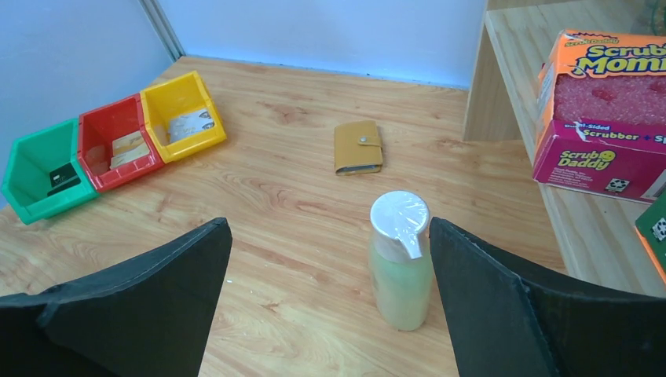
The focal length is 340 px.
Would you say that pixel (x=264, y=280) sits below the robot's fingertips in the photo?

Yes.

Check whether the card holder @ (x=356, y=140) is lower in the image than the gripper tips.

No.

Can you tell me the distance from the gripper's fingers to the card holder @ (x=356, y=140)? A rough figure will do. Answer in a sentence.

It's 438 millimeters.

